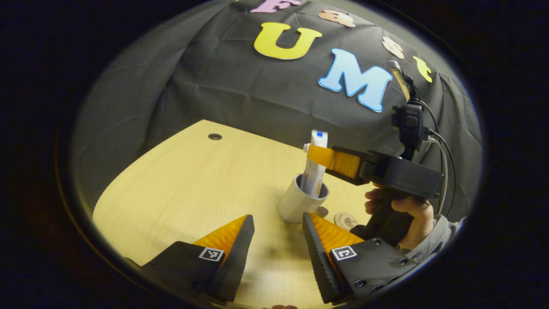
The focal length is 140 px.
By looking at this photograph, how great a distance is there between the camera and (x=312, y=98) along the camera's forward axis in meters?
0.613

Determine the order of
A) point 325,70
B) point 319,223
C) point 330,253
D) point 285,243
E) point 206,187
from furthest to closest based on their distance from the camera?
1. point 325,70
2. point 206,187
3. point 285,243
4. point 319,223
5. point 330,253

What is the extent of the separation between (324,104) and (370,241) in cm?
70.2

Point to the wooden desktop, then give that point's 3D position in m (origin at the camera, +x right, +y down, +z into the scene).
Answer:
(184, 184), at (-0.231, 0.075, 0.287)

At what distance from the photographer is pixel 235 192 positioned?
0.336m

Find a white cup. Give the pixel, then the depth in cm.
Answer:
(296, 202), 26.6 cm

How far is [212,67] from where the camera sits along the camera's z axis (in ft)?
1.779

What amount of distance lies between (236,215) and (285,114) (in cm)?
58.0

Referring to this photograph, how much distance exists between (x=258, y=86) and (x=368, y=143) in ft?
2.397

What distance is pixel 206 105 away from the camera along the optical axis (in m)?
0.666

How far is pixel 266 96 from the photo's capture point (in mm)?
629

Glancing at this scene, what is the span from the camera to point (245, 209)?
29.8 centimetres

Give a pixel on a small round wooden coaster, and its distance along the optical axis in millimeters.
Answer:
(345,220), 345 millimeters

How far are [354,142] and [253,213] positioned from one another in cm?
70.3

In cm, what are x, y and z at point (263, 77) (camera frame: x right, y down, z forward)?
(-6.0, -46.3, 57.5)

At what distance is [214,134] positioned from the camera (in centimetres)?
57.4

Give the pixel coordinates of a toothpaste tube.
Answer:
[314, 171]

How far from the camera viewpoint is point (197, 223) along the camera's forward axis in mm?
217

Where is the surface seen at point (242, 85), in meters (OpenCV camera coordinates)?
(-0.168, -0.427, 0.603)

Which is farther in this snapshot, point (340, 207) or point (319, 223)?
point (340, 207)

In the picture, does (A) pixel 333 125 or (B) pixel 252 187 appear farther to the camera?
(A) pixel 333 125
